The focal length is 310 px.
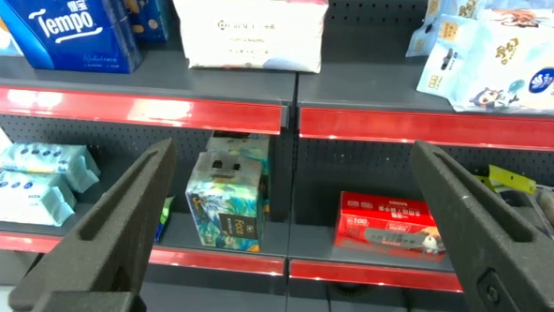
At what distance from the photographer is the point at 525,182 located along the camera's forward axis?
0.733 metres

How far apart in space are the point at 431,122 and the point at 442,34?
0.110 metres

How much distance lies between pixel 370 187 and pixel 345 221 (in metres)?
0.199

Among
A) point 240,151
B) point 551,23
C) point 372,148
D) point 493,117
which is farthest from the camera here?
point 372,148

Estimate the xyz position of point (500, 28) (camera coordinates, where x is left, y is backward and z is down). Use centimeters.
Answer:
(-24.2, -34.2, -13.8)

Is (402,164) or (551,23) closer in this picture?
(551,23)

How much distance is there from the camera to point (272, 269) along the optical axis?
67.6 cm

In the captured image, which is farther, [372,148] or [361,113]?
[372,148]

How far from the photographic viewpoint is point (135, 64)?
18.20 inches

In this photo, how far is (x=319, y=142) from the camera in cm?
72.7

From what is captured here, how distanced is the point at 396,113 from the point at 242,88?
20.5 cm

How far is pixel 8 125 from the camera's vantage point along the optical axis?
2.640 ft

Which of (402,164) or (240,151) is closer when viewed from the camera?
(240,151)

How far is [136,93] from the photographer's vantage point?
1.357 ft

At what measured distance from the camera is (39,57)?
45.0 centimetres

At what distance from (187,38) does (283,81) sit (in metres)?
0.147

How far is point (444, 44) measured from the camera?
394 mm

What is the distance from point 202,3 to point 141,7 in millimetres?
168

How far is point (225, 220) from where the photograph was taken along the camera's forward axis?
0.601 m

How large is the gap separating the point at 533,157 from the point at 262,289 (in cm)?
77.4

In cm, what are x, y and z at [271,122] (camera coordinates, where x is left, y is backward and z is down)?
(0.7, -41.0, -4.4)

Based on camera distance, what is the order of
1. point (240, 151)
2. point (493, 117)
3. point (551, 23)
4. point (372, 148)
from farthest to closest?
point (372, 148) > point (240, 151) > point (493, 117) > point (551, 23)

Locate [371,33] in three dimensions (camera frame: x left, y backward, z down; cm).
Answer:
(-17.9, -58.9, -23.1)
